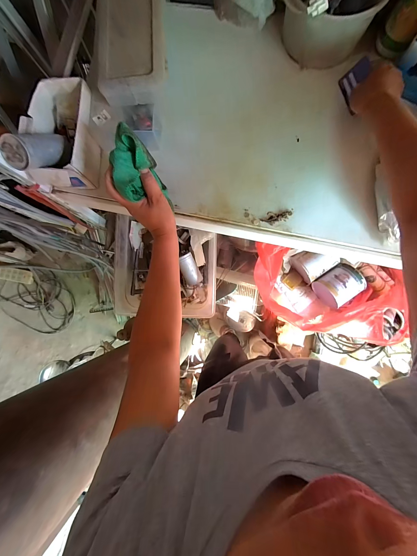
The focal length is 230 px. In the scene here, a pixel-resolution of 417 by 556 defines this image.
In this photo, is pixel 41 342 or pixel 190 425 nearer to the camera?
pixel 190 425

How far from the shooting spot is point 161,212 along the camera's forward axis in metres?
0.399

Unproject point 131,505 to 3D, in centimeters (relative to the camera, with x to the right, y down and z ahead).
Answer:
(-6.2, 18.4, 18.2)

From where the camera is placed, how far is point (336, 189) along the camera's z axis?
0.433 metres

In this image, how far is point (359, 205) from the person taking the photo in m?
0.425

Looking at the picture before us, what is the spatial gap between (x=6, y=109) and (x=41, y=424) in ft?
2.749

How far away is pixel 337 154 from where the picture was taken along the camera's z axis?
43.7cm

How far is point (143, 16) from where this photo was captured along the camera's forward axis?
384 millimetres

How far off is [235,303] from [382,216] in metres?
0.845

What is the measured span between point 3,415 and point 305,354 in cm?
136.7

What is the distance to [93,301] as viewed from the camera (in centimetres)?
150.2

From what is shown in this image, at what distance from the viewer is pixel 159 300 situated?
384 millimetres

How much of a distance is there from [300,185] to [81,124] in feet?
1.391

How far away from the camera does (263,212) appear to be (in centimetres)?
44.2

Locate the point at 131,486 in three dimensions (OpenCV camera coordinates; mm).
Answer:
(-67, 181, 196)

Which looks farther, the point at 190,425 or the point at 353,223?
the point at 353,223

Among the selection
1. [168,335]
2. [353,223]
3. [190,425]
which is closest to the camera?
[190,425]

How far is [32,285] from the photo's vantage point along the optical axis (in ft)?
5.022

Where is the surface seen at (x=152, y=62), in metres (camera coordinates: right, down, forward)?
(-0.094, -0.364, 0.381)

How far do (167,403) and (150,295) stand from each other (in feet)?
0.541

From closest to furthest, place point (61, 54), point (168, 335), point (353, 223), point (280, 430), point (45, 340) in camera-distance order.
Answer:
point (280, 430), point (168, 335), point (353, 223), point (61, 54), point (45, 340)

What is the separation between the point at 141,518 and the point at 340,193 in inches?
20.85

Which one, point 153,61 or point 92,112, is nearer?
point 153,61
